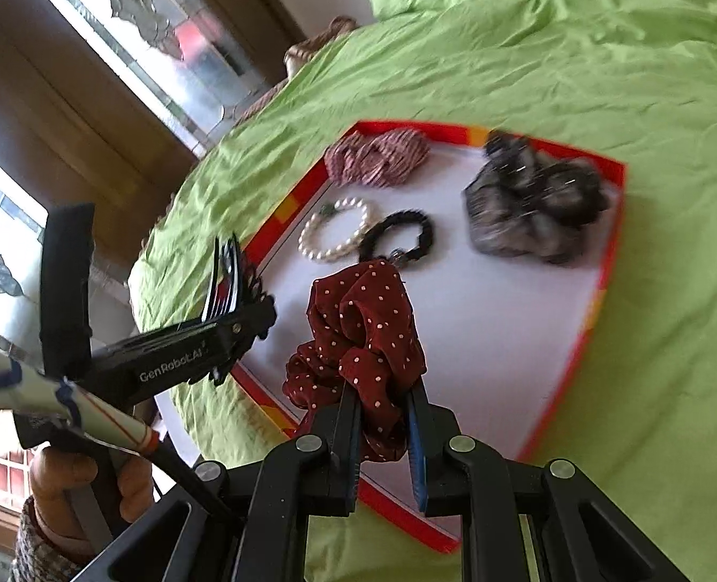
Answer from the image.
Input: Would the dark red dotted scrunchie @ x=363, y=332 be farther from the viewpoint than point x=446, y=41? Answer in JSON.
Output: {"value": false}
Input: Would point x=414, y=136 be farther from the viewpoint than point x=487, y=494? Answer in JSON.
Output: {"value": true}
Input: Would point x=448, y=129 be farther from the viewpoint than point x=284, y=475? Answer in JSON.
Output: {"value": true}
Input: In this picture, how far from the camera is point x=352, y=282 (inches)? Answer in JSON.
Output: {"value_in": 5.3}
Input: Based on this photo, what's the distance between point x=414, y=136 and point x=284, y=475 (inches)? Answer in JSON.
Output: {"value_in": 10.7}
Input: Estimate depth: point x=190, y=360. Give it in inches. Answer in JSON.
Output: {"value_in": 5.4}
